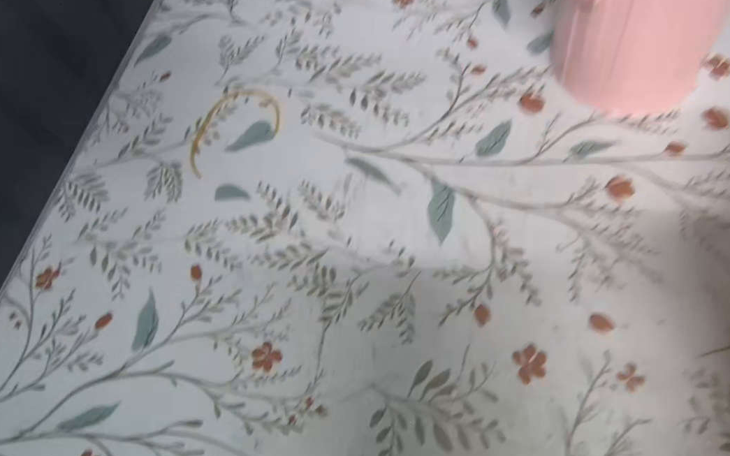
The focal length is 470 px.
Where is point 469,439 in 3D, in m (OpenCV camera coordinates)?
(0.046, 0.087, 0.199)

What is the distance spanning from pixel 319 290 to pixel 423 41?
0.175m

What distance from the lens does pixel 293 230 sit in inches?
10.69

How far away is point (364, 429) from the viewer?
0.212 metres

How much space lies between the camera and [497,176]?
10.19 inches

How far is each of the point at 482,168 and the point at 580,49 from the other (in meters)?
0.081

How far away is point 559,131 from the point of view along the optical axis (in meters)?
0.264

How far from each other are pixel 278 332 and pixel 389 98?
15.0 cm

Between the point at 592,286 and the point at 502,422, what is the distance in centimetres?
7.7

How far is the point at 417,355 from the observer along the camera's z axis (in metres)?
0.222

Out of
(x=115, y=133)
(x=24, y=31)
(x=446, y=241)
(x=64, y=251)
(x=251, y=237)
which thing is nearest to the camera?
(x=446, y=241)

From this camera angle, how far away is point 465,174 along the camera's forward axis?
264 millimetres

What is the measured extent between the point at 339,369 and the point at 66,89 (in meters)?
0.309

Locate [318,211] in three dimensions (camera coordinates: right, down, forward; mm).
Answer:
(-23, -8, 274)

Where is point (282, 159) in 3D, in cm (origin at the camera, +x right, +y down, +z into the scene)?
(-4.6, -3.8, 29.8)

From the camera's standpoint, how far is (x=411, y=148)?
0.281 m

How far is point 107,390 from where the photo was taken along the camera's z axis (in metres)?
0.251

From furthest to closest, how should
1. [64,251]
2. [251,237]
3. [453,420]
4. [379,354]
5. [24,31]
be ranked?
[24,31]
[64,251]
[251,237]
[379,354]
[453,420]

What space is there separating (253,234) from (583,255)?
17.8 centimetres

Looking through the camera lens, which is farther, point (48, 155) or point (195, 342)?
point (48, 155)

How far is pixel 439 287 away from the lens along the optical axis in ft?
0.774

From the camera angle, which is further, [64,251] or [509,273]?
[64,251]
